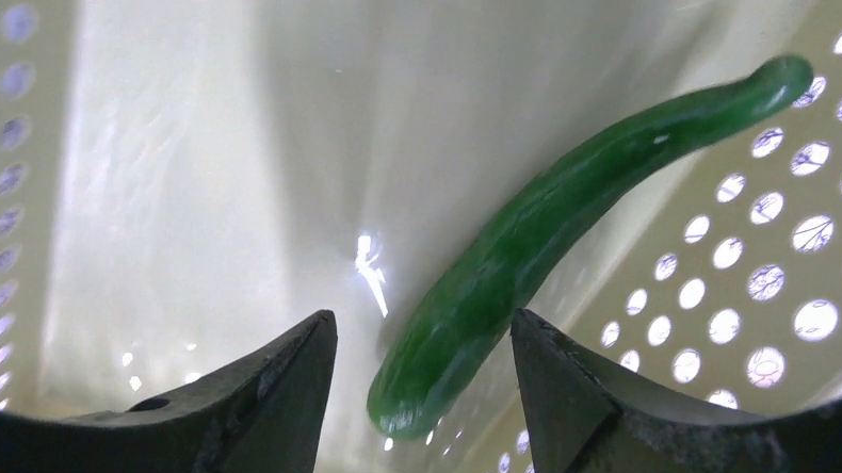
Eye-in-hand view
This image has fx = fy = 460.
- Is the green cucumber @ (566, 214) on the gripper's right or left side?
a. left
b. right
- b.
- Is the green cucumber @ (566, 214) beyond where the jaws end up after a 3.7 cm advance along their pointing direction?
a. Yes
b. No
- b.
